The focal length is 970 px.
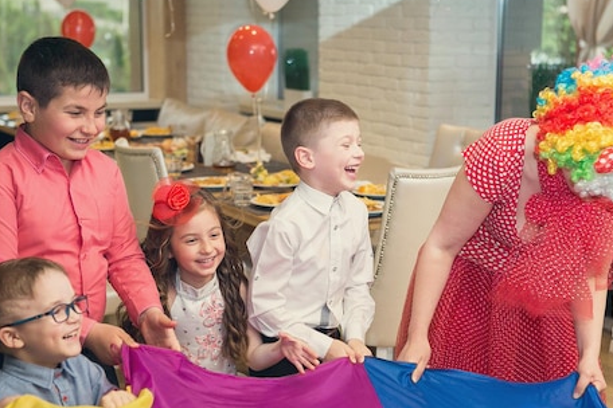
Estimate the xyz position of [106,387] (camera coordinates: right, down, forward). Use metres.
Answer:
(-0.44, 0.41, 2.16)

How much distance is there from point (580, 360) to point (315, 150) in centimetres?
85

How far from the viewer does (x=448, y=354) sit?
2.68 m

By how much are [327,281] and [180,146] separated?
152 inches

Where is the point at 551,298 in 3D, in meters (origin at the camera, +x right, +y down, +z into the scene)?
(0.57, 0.22, 2.23)

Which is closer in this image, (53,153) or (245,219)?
(53,153)

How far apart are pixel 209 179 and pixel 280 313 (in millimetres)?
2722

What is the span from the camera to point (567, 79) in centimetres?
219

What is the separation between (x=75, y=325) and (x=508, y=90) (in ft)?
16.9

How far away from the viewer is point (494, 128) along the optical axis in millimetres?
2378

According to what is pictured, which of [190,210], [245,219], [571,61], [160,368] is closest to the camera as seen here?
[160,368]

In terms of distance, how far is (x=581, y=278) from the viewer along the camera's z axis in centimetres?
223

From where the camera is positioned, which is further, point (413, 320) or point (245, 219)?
point (245, 219)

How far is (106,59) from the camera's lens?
1033cm

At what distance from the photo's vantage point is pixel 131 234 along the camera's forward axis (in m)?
2.45

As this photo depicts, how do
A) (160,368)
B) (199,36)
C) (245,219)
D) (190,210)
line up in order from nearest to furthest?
(160,368) < (190,210) < (245,219) < (199,36)

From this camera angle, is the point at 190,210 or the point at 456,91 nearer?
the point at 190,210

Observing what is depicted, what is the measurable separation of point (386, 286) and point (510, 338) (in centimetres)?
121

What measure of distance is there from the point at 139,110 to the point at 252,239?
784 cm

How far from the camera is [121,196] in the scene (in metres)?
2.45

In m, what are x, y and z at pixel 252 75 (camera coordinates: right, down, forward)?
(-0.35, -0.83, 6.30)

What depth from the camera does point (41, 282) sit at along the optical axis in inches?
78.6

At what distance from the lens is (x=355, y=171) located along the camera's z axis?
102 inches
